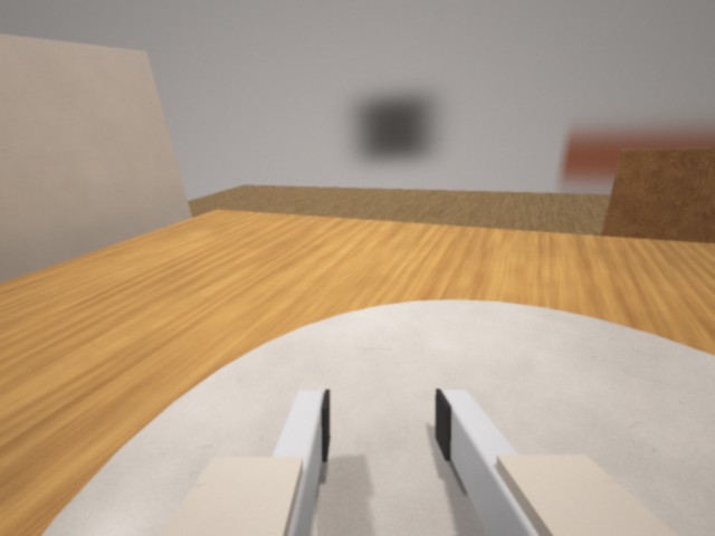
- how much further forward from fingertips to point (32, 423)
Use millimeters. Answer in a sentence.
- The axial distance from the jaws to point (32, 423) is 34 millimeters.
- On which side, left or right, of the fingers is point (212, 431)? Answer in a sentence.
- Relative to the end effector, point (212, 431) falls on the left.
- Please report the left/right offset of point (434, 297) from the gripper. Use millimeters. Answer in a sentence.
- The lateral shift required before the jaws line up with point (434, 297) is 44 millimeters to the right.
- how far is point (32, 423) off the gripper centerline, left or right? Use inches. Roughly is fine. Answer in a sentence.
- To line the gripper up with point (32, 423), it needs to move 6 inches to the left.
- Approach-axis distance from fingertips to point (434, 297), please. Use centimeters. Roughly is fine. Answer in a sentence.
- The fingertips would come level with point (434, 297) after a forward move of 11 centimeters.
